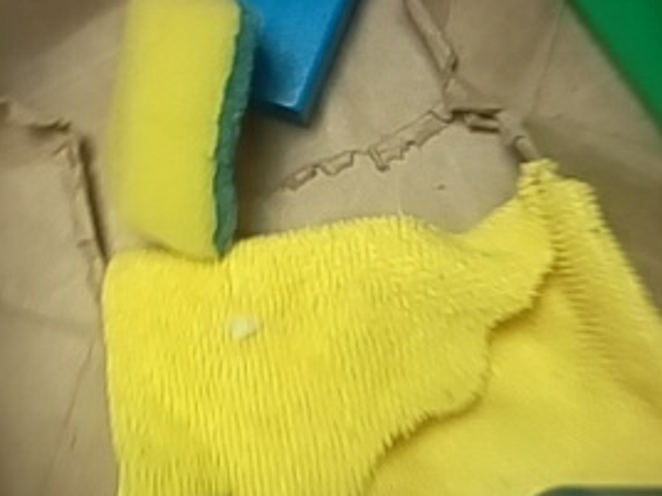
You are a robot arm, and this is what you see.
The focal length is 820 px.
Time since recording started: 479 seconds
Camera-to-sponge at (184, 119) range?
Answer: 0.19 m.
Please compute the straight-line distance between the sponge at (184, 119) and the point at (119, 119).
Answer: 0.02 m.
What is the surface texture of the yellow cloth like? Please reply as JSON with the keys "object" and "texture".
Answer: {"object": "yellow cloth", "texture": "fluffy, with short raised fibers"}
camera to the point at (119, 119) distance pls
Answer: 0.20 m.
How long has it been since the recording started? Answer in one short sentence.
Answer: It has been 479 seconds since the recording started.
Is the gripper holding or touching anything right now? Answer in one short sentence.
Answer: I can't clearly see the gripper's fingers here, so I can't tell whether it is holding or touching anything.
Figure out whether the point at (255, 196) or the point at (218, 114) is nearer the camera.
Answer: The point at (218, 114).
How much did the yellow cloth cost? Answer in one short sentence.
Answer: I can't tell the cloth's price from a photo.
